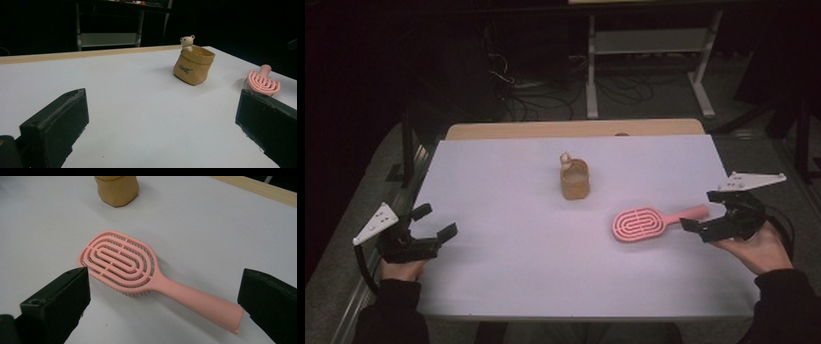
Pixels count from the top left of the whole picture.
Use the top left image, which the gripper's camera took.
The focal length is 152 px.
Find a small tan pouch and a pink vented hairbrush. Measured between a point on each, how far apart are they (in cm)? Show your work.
Small tan pouch: pixel (193, 65), depth ≈ 34.2 cm
Pink vented hairbrush: pixel (263, 81), depth ≈ 38.3 cm
Offset in the image plane ≈ 19.5 cm
Depth offset = 38.3 - 34.2 = 4.1 cm
Straight-line distance = √(offset in the image plane² + depth offset²) = √(19.5² + 4.1²) = 19.9 cm
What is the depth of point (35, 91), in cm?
24.8
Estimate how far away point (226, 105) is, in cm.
31.5
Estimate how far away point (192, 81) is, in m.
0.359
